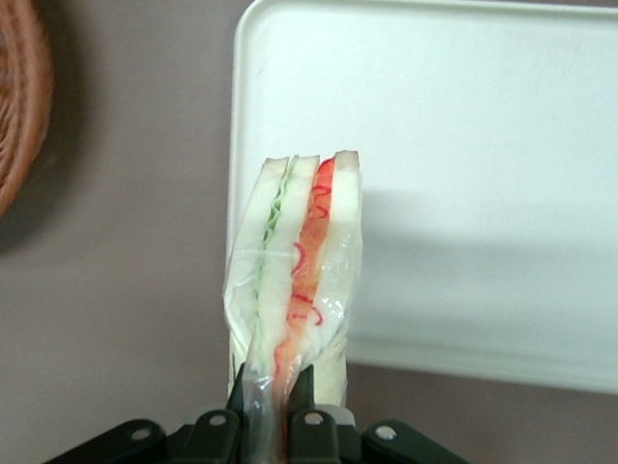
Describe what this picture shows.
A black gripper holds a plastic-wrapped sandwich wedge with green and red-orange fillings over the edge of a pale tray, with part of a woven brown item at the left.
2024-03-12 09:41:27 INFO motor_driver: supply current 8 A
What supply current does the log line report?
The log line reports a supply current of 8 A.
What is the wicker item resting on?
It is resting on a plain grey-brown surface.
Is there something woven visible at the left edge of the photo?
Yes, there is.
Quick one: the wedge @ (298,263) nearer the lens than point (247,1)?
yes
